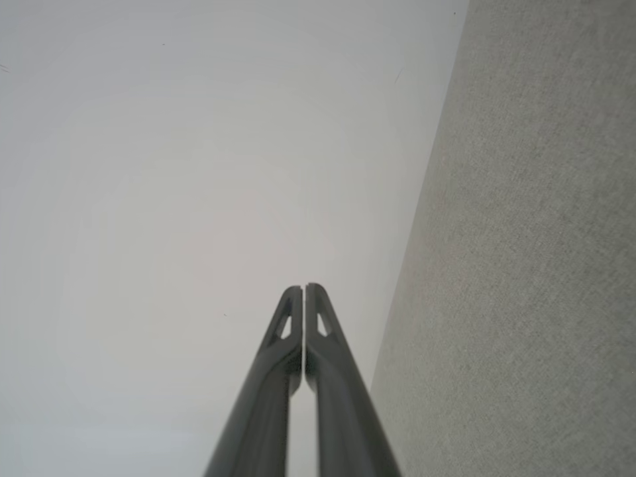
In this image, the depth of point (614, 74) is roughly 15 cm.
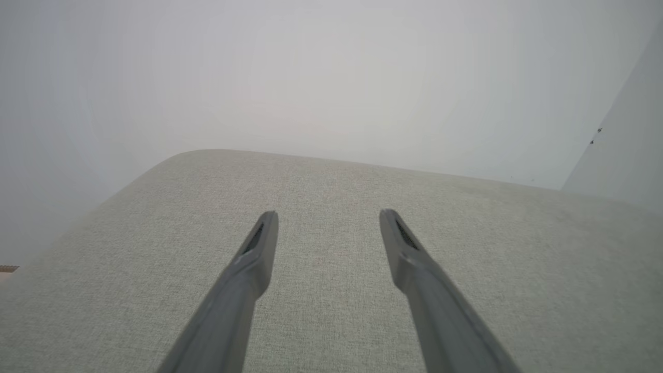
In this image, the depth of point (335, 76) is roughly 62 cm.
